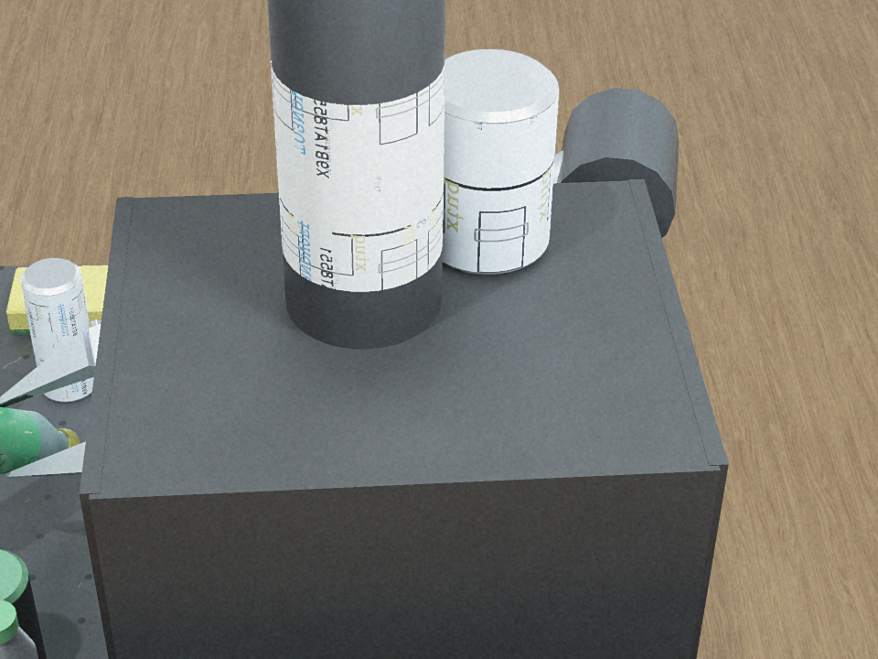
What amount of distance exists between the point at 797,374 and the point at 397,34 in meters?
2.271

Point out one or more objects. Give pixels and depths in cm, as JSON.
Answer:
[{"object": "can", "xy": [56, 315], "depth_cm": 149.5}]

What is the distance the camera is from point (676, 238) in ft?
10.737

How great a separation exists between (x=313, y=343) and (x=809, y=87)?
2976 millimetres

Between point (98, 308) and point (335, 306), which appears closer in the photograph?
point (335, 306)

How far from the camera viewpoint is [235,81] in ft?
12.150

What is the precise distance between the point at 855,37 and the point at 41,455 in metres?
2.923

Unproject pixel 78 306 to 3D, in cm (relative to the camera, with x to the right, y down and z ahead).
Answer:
(-32.2, -2.1, 150.5)

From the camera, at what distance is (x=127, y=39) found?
3.840 metres

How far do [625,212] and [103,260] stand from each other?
230.9 centimetres

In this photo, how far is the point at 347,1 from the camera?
0.782 meters

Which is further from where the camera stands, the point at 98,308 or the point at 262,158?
the point at 262,158

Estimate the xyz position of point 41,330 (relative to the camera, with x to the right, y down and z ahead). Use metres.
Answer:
(-0.356, 0.001, 1.508)

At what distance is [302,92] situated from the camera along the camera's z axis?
824 mm

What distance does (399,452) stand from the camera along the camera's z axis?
2.804 feet

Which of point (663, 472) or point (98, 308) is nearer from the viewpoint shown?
point (663, 472)

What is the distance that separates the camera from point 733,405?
2.900 m

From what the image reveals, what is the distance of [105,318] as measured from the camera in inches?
36.80
